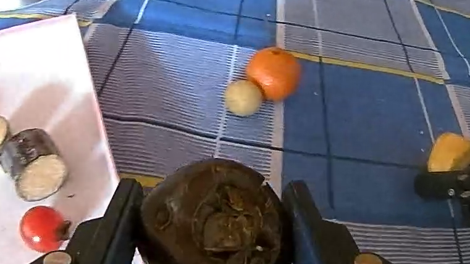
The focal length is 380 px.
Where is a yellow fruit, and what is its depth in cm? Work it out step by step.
Location: (243, 97)
Opposite edges: (224, 97), (262, 97)
Size in pixels = 262 - 224 = 38 px
Physical size ≈ 2.7 cm
Distance = focal length · physical size / size in pixels = 380 · 2.7 / 38 = 27.0 cm
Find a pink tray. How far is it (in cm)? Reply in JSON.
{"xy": [29, 74], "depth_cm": 28.8}
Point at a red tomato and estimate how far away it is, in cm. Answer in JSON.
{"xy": [44, 231], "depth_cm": 17.3}
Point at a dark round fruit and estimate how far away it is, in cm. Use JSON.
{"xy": [215, 236], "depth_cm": 9.4}
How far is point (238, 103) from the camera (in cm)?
26.4
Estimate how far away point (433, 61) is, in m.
0.342
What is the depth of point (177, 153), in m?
0.244
